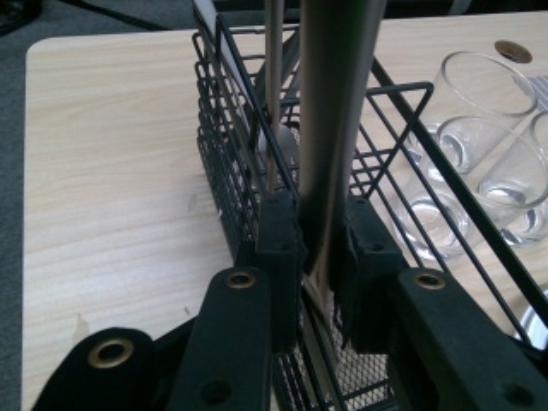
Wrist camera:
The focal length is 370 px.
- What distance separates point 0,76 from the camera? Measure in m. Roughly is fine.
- 1.19 m or so.
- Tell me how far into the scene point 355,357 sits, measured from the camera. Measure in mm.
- Close to 229 mm.
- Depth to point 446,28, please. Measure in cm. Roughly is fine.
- Looks like 48 cm.
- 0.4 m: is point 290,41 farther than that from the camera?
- no
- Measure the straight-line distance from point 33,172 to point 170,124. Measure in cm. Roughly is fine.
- They're about 11 cm apart.
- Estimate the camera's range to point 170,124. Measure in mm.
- It's roughly 319 mm from the lens.
